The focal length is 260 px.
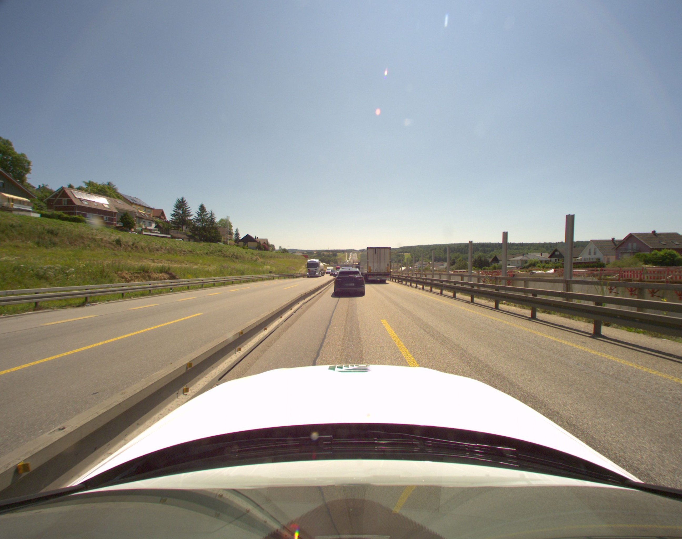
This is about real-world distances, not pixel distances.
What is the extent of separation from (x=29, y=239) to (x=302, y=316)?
43959 mm

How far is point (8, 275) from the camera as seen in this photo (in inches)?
519

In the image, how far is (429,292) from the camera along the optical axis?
1664cm

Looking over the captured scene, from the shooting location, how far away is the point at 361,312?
8947 mm

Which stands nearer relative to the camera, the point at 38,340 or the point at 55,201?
the point at 38,340

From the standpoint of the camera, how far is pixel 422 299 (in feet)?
42.7

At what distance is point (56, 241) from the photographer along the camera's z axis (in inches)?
1362

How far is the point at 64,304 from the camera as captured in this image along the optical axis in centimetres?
1218

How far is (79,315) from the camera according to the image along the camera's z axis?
9.37 metres

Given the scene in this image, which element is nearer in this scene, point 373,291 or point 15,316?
point 15,316

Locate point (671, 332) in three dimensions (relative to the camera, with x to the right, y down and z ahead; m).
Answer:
(5.45, 1.07, 4.27)

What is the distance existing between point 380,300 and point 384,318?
194 inches

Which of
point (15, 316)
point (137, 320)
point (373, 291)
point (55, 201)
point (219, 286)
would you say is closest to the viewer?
point (137, 320)

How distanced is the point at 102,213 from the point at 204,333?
83271 millimetres

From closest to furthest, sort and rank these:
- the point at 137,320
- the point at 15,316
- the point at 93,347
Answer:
the point at 93,347 < the point at 137,320 < the point at 15,316

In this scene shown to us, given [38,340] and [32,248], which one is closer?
[38,340]

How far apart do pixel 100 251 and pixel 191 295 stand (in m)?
36.9

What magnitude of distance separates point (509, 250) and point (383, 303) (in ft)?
36.5

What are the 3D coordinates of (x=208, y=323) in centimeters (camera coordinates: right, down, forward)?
(-406, 161, 752)

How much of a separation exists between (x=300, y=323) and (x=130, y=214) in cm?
9466

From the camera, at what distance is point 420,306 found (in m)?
10.5

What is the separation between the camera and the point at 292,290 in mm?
19869

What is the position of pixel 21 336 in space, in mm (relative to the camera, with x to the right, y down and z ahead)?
(-8062, 1674, 6353)
